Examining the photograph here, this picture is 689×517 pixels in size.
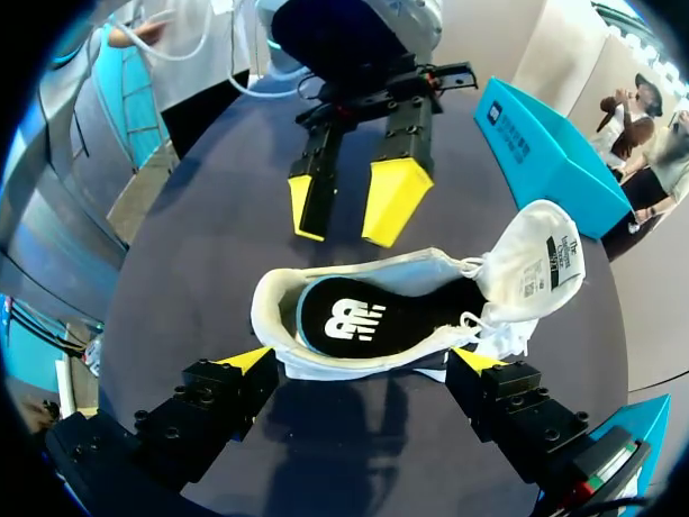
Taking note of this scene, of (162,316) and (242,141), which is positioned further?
(242,141)

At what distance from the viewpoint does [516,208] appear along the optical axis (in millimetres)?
330

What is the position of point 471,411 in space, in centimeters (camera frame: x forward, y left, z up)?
(7.2, -5.1, -6.3)

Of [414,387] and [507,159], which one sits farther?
[507,159]

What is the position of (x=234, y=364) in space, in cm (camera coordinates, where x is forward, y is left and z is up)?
(7.4, 4.1, -3.8)

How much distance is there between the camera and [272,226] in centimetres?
28.7

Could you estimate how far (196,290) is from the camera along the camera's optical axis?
0.794 feet

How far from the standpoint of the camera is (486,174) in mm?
365

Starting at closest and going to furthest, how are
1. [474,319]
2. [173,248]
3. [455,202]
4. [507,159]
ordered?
[474,319]
[173,248]
[455,202]
[507,159]

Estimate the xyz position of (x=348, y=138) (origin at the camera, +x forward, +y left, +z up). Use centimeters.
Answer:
(38.3, -0.5, 21.3)

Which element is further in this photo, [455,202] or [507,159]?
[507,159]

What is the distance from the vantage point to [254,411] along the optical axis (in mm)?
74

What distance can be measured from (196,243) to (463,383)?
323 millimetres

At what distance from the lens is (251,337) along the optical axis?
22.1 cm

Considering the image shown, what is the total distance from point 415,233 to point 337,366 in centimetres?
20.6

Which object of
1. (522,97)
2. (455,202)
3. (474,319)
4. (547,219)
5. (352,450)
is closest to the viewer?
(547,219)

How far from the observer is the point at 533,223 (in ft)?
0.356

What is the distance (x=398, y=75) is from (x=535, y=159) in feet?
1.107

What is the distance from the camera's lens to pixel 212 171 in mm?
339

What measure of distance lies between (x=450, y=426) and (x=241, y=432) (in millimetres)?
217

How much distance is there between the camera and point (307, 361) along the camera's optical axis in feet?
0.439

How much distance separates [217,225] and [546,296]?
1.144 feet

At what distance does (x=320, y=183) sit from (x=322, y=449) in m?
0.228
